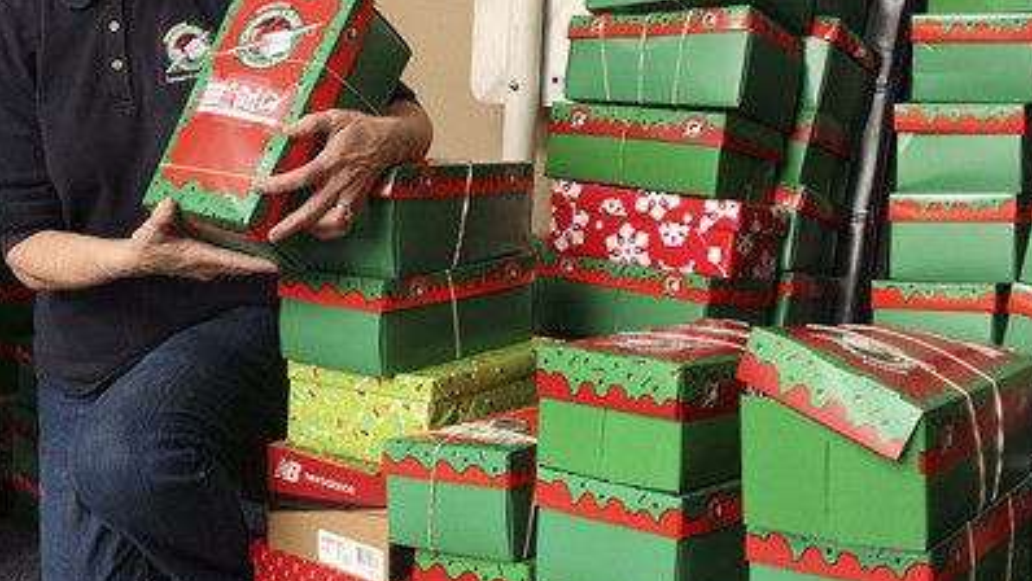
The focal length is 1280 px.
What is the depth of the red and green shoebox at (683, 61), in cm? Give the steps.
Opposite edges: (567, 39), (803, 73)
Actual size ≈ 30.2 cm
Apparent size = √((803 − 567)² + (73 − 39)²) = 238 px
Distance from the camera = focal length × actual size ÷ apparent size = 1280 × 30.2 ÷ 238 = 162.4 cm
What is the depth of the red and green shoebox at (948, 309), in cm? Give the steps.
Opposite edges: (870, 310), (1007, 314)
Actual size ≈ 16.3 cm
Apparent size = √((1007 − 870)² + (314 − 310)²) = 137 px
Distance from the camera = focal length × actual size ÷ apparent size = 1280 × 16.3 ÷ 137 = 152.3 cm
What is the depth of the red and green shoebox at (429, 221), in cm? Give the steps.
Opposite edges: (300, 246), (532, 202)
Actual size ≈ 27.2 cm
Apparent size = √((532 − 300)² + (246 − 202)²) = 236 px
Distance from the camera = focal length × actual size ÷ apparent size = 1280 × 27.2 ÷ 236 = 147.5 cm
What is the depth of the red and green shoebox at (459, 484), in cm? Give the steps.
Opposite edges: (513, 411), (512, 562)
Actual size ≈ 15.4 cm
Apparent size = √((513 − 512)² + (562 − 411)²) = 151 px
Distance from the camera = focal length × actual size ÷ apparent size = 1280 × 15.4 ÷ 151 = 130.5 cm
